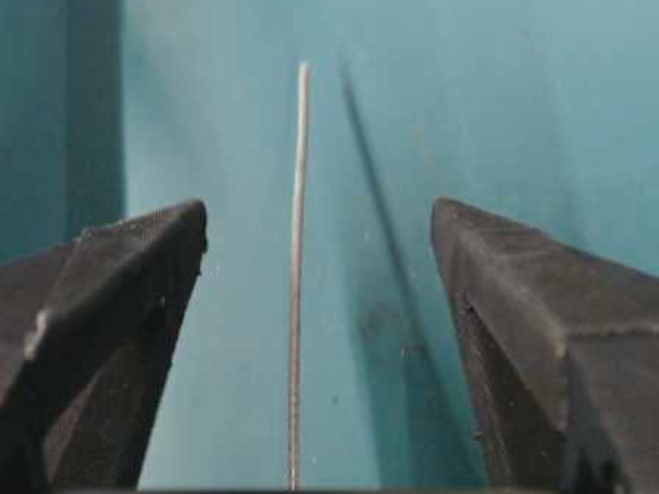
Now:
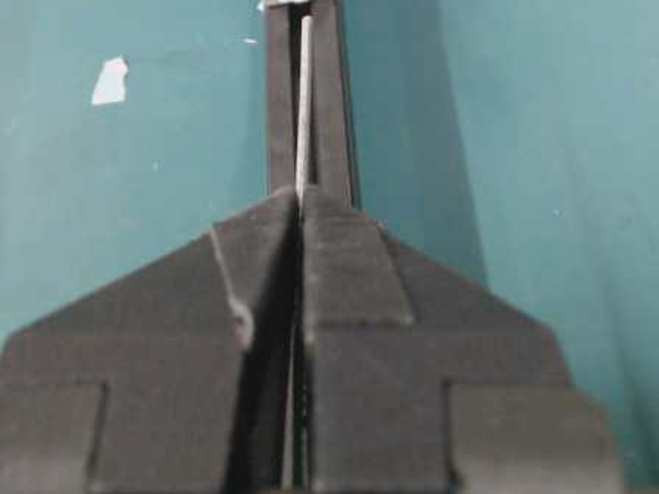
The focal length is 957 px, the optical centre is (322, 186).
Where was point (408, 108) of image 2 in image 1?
[69, 108]
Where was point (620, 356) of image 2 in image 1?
[261, 466]
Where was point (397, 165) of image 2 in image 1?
[48, 191]
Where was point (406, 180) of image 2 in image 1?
[56, 213]
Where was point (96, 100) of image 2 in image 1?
out of view
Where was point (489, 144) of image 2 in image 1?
[155, 168]
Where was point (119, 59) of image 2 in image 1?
out of view
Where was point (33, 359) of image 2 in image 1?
on the gripper
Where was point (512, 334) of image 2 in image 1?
on the gripper
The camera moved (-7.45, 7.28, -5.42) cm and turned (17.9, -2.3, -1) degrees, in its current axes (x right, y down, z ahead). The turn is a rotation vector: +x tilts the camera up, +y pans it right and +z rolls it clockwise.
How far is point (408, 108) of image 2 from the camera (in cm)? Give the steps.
Same point in image 1: (69, 108)
Lens distortion: small
Corrected for the turn = (69, 108) rotated by (-17.9, 2.3, 1) degrees = (103, 406)
Disparity in x = 103 - 408 = -305 px
Pixels from centre = 103 - 322 = -219 px
Depth = (focal length * move right - pixels from centre * move ahead) / disparity = (957 * (-7.45) - (-219) * (-5.42)) / (-305) = (-7129.65 - 1186.98) / (-305) = -8316.63 / (-305) = 27.3 cm
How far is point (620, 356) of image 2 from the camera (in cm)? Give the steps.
Same point in image 1: (261, 466)
Lens distortion: small
Corrected for the turn = (261, 466) rotated by (-17.9, 2.3, 1) degrees = (285, 835)
Disparity in y = 835 - 356 = 479 px
Pixels from centre = 835 - 186 = 649 px
Depth = (focal length * move down - pixels from centre * move ahead) / disparity = (957 * 7.28 - 649 * (-5.42)) / 479 = (6966.96 - (-3517.58)) / 479 = 10484.54 / 479 = 21.9 cm
